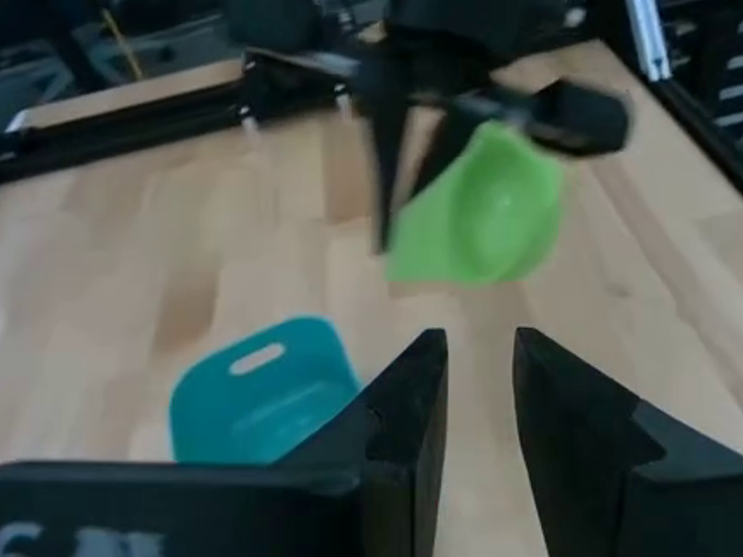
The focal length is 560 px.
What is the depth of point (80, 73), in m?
2.100
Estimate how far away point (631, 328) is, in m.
0.368
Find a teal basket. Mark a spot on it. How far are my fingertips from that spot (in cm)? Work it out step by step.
Where the fingertips would meet: at (477, 350), depth ≈ 11.0 cm
Teal basket: at (269, 387), depth ≈ 36.2 cm
Forward = object depth - fingertip depth = 36.2 - 11.0 = 25.2 cm
Right of the fingertips ≈ -11.1 cm
Down from the fingertips ≈ 6.8 cm
Total distance = √(forward² + right² + down²) = √(25.2² + (-11.1)² + 6.8²) = 28.4 cm
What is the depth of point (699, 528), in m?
0.046
